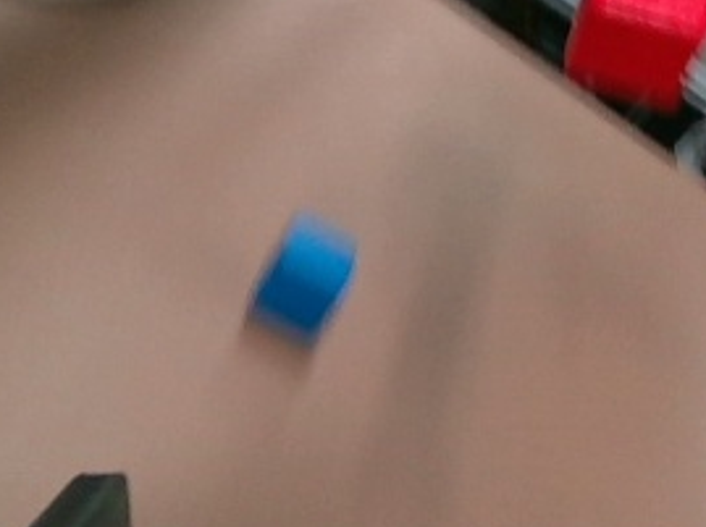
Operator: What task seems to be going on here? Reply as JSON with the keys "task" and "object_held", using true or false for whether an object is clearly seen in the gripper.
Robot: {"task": "possibly approaching a small block to pick it up", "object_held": false}
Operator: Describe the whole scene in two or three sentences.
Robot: A small blue block sits alone on a smooth, tan surface, with soft shadows around it. A bright red object and some silvery parts are partly visible beyond the surface's edge at the top right, and a dark tip pokes in at the bottom left. The picture is rather blurry.
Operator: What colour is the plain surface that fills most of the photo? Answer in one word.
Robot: Tan
Operator: Set the gripper width for the blue cube @ (305, 276): how wide is it? Tell me briefly.
Robot: Close to 53 millimetres.
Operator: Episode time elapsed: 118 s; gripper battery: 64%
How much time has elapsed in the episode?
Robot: 118 seconds
